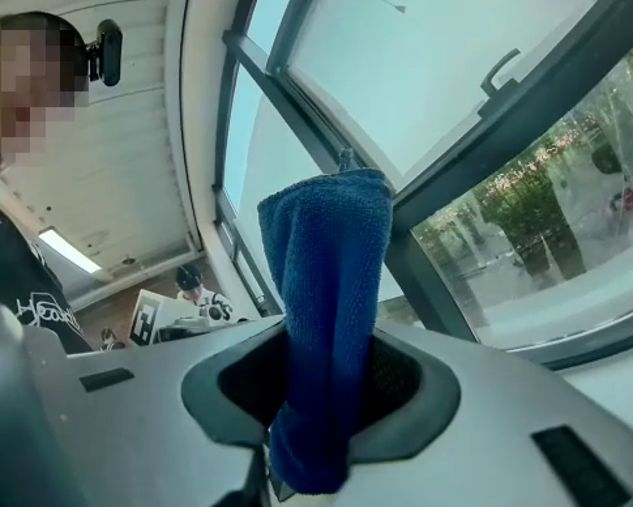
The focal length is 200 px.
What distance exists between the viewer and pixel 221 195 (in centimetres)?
224.6

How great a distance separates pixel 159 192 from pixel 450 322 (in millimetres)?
3051

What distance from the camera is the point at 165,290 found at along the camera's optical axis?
328.1 centimetres

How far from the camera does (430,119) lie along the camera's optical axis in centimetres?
40.2

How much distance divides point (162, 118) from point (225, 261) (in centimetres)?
212.5

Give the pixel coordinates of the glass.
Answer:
(454, 37)

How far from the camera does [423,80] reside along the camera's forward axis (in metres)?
0.352

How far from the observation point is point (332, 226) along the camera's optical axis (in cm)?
7.8

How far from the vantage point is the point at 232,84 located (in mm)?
1056

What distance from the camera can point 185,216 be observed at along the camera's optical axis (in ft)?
8.770

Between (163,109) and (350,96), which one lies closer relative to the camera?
(350,96)

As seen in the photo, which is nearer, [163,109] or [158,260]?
[163,109]

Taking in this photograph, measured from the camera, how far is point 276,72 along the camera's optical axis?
62.9cm

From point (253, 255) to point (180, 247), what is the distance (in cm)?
229.4

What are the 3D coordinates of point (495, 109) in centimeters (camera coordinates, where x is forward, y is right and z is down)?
(25.5, 38.1, -29.1)

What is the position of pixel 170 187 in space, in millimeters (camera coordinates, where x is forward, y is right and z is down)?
(2126, -1899, -788)

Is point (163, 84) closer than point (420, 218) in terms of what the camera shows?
No

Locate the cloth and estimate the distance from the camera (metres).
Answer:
(324, 311), 0.081 metres

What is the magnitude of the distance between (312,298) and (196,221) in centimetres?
330.3
